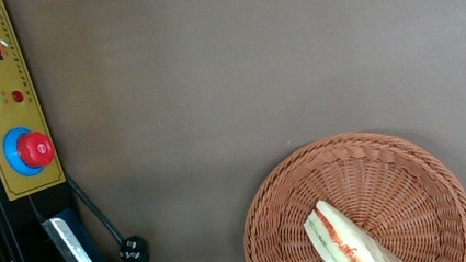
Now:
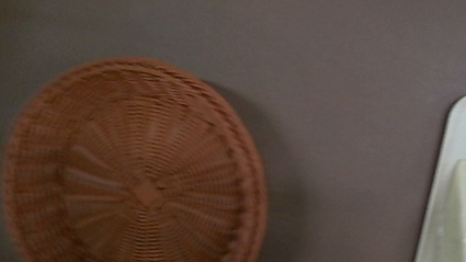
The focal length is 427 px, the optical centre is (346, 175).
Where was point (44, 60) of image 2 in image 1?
[229, 166]
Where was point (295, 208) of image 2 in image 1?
out of view
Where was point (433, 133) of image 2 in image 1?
out of view
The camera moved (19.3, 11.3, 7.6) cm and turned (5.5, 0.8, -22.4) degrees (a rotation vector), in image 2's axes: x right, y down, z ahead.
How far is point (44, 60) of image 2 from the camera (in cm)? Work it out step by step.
Same point in image 1: (229, 166)
Lens distortion: small
Without the rotation = (229, 166) rotated by (-5.5, -0.8, 22.4) degrees = (227, 161)
Parallax in x = 227 − 44 = 183 px
Pixels from centre = 227 − 346 = -119 px
Depth = (focal length × move right − pixels from centre × move ahead) / parallax = (427 × 19.3 − (-119) × 7.6) / 183 = (8241.1 − (-904.4)) / 183 = 9145.5 / 183 = 50.0 cm
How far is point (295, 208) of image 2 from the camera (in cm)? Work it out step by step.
Same point in image 1: out of view, so can't triangulate
Depth by eye ≈ 48.9 cm
